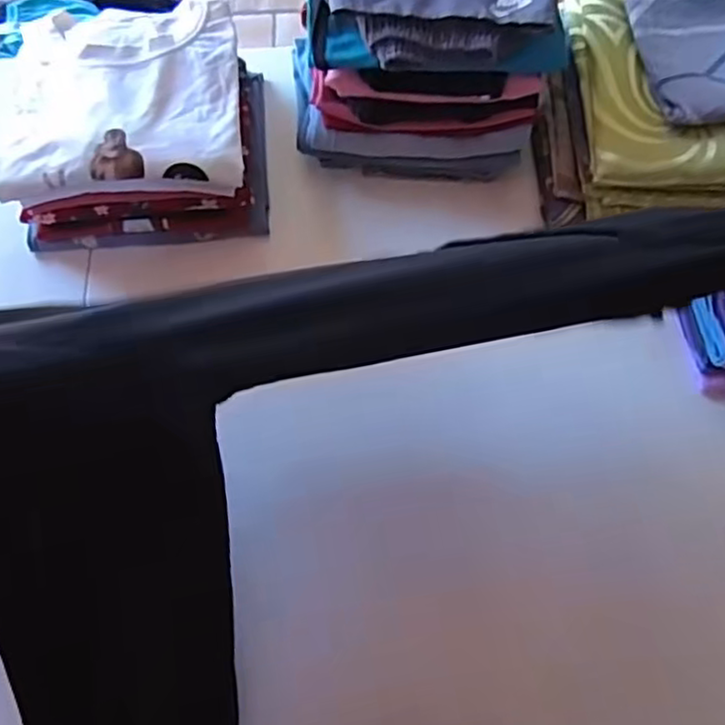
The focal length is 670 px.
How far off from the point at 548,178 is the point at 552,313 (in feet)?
0.914

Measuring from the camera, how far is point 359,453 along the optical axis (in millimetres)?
896

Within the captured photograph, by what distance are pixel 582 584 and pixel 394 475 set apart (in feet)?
0.839

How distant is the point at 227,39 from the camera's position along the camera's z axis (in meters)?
0.658

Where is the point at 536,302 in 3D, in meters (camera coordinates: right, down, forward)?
(0.123, -0.044, 0.491)

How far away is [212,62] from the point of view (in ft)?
2.113

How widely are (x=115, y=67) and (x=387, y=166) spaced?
0.300 m

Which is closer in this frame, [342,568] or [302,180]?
[302,180]

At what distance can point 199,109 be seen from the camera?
2.039 ft

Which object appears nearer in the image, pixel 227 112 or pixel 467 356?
pixel 227 112

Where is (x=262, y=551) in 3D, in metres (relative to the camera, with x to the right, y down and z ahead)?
(-0.128, 0.238, 0.851)

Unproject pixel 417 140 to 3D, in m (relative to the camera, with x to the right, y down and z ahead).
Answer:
(0.055, -0.229, 0.684)

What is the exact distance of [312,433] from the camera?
886 mm

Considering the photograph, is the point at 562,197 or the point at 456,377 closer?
the point at 562,197

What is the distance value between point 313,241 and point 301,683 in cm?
53.6

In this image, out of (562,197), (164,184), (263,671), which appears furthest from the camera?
(263,671)

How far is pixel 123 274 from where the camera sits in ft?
2.297

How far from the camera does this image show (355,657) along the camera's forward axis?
851 millimetres

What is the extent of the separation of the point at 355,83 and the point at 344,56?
3.1 cm

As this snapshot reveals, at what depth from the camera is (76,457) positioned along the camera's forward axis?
40.2cm

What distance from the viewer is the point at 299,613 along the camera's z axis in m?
0.852

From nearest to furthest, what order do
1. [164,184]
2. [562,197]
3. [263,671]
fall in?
1. [164,184]
2. [562,197]
3. [263,671]

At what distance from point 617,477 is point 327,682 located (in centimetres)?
42.8
